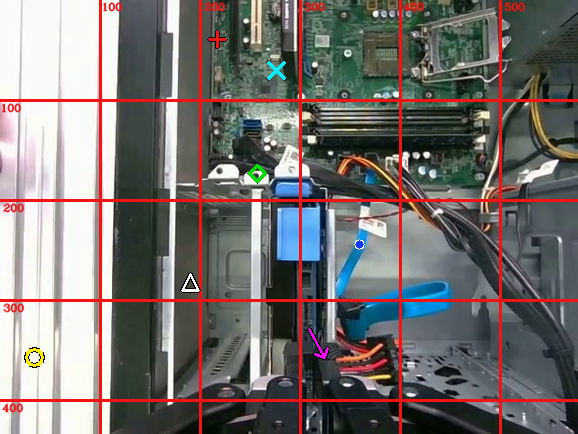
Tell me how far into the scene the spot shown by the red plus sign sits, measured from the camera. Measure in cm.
Around 32.8 centimeters.
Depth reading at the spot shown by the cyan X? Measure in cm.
Close to 32.4 centimeters.
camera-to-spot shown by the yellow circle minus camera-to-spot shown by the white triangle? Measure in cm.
Approximately 7.7 centimeters.
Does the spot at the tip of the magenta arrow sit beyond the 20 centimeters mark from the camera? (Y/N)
N.
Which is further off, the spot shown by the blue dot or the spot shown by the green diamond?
The spot shown by the blue dot is the farther one.
